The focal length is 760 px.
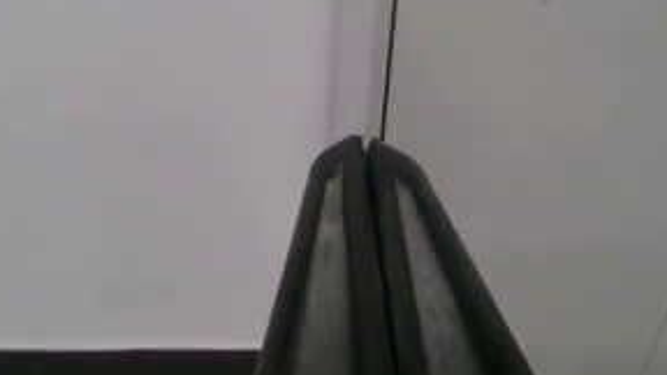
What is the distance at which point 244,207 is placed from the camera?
0.751 meters

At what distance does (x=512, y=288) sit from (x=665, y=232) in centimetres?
10.1

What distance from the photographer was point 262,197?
2.447 ft

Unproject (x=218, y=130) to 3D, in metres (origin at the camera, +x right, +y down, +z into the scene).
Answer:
(-0.107, -0.052, 0.692)

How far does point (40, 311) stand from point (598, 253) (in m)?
0.608

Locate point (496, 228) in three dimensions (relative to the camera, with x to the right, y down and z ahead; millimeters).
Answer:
(99, 25, 464)

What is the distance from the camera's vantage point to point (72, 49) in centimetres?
63.5

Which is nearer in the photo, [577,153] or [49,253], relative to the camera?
[577,153]

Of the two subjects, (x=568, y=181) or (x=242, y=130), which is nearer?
(x=568, y=181)

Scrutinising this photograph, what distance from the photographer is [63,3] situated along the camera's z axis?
609 mm

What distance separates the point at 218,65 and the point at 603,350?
0.385 metres

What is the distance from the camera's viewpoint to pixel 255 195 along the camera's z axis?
743 mm

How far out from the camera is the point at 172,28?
630 millimetres

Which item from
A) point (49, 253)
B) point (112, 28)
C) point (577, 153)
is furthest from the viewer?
point (49, 253)

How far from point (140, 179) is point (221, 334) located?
0.237 meters

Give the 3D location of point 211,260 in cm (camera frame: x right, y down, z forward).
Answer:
(-13.0, 7.7, 79.4)

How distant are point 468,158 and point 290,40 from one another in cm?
26.6

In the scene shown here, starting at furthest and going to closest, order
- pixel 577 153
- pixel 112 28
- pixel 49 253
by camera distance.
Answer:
pixel 49 253 > pixel 112 28 > pixel 577 153

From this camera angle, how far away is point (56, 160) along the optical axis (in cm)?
70.2

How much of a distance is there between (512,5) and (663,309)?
0.273 meters

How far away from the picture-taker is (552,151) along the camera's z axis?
0.430 metres

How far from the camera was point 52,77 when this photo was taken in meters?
0.648
